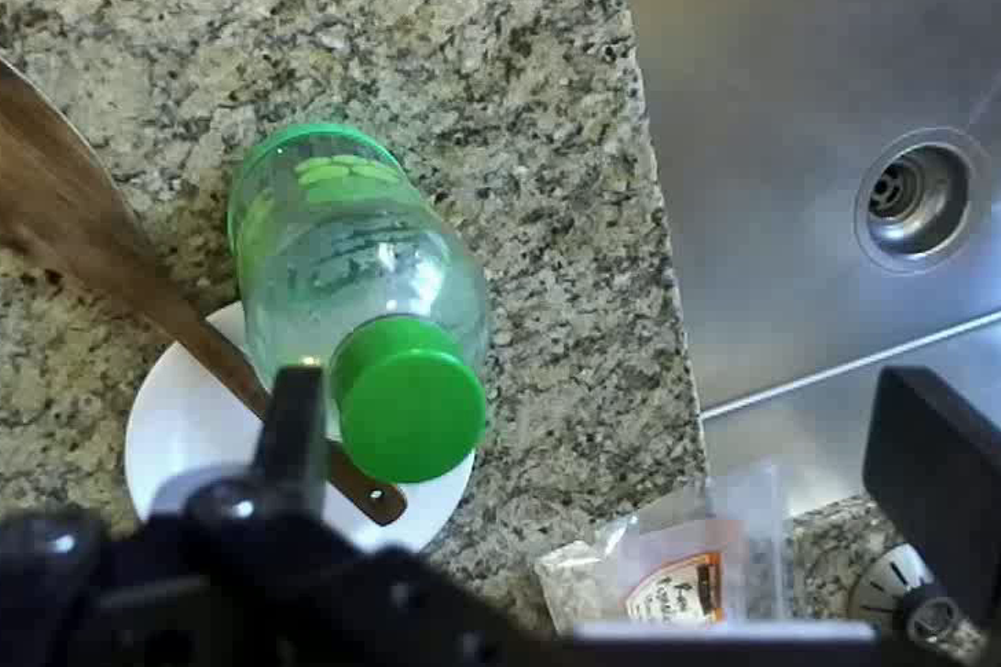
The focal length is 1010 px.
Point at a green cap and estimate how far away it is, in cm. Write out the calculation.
Location: (406, 389)
Edge pixels: (391, 316), (426, 479)
Size in the image = sqrt((426 - 391)^2 + (479 - 316)^2) = 167 px
Physical size: about 4.7 cm
Distance = focal length * physical size / size in the image = 1010 * 4.7 / 167 = 28.4 cm
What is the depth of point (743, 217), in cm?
76.1
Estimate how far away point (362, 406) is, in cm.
27.6
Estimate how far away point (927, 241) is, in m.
0.800
